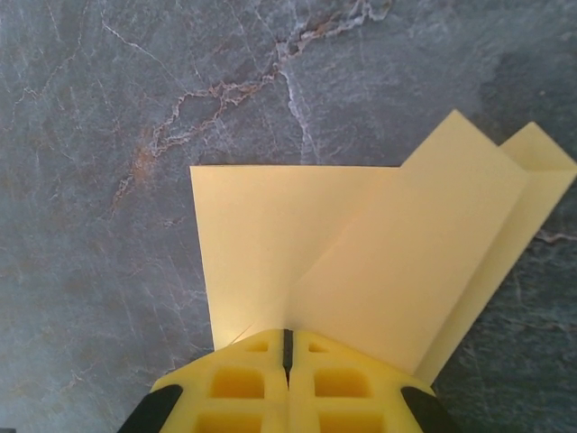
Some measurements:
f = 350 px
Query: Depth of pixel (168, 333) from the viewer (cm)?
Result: 12.9 centimetres
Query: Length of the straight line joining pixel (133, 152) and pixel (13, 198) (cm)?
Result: 12.0 centimetres
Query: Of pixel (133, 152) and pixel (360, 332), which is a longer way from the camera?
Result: pixel (133, 152)
